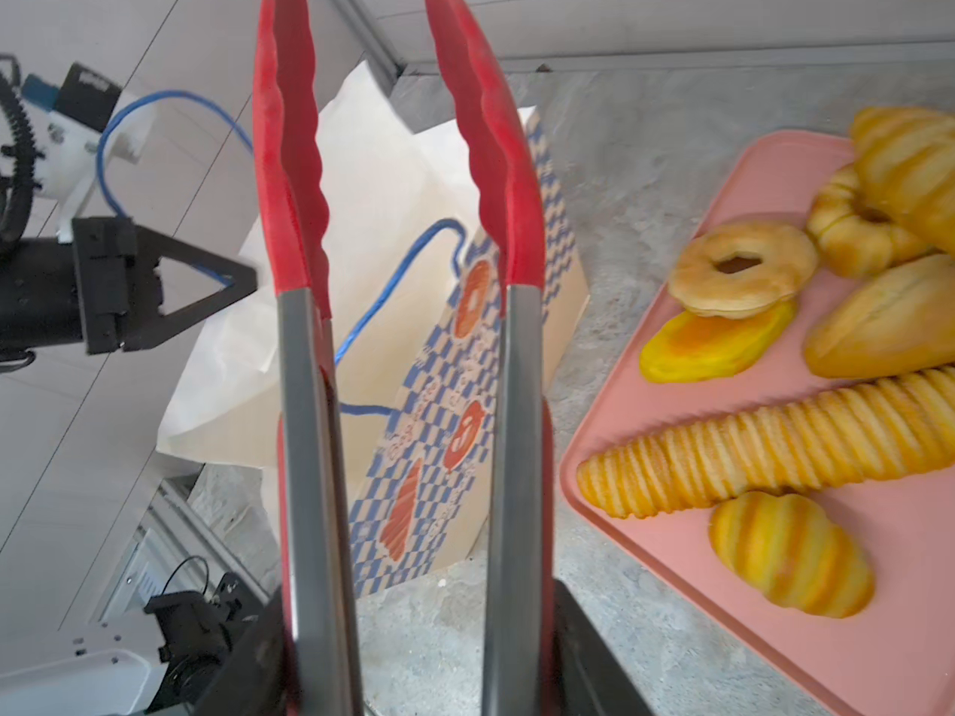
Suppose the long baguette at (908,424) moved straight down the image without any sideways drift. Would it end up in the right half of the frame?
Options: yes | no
yes
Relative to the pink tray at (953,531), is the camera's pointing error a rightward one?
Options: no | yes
no
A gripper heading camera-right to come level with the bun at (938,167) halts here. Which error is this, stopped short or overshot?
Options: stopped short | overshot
stopped short
